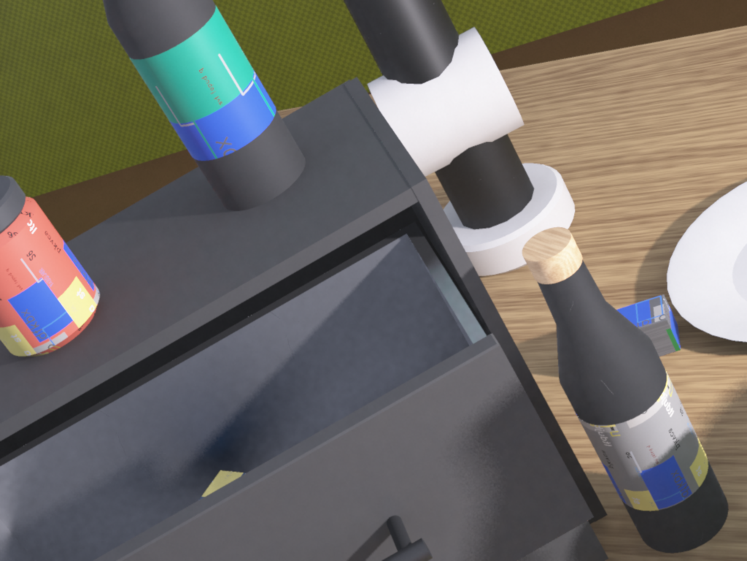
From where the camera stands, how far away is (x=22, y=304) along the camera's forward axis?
2.814 feet

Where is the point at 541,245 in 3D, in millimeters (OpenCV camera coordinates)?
(95, -20, 832)

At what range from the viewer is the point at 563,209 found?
125.7 centimetres

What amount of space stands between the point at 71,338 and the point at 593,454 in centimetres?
37.7

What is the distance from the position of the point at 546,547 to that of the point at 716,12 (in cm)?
264.2

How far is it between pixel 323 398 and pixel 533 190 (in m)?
0.428

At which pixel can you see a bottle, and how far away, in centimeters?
(626, 404), 85.8 centimeters

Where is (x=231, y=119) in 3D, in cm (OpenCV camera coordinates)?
(-8.5, -9.6, 87.8)

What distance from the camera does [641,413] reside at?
2.831ft

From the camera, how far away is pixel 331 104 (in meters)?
0.978

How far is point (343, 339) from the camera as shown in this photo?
895mm

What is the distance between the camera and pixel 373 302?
0.888 m

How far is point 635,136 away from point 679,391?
36.1 cm

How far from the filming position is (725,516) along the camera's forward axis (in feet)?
3.041

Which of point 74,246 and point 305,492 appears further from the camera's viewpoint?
point 74,246

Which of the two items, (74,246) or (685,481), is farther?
(74,246)

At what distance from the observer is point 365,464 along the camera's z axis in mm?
716

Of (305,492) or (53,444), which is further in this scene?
(53,444)
